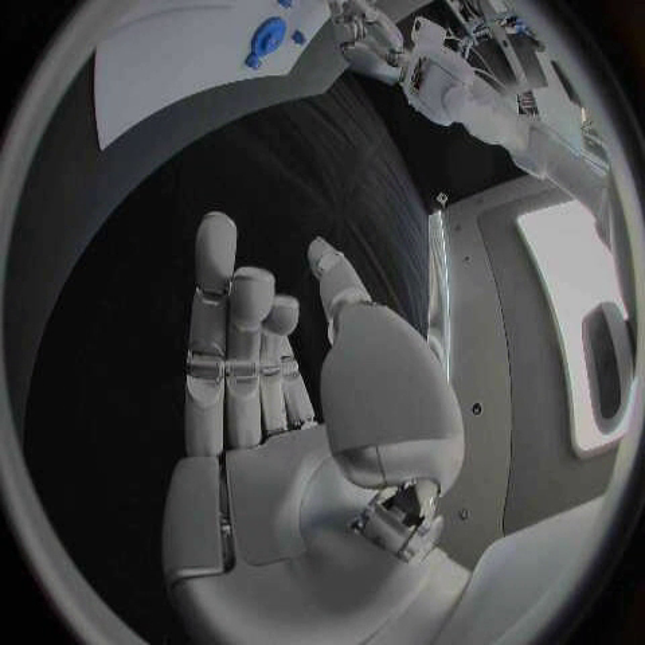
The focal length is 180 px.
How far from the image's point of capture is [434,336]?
4.232ft

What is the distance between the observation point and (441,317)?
4.578 feet
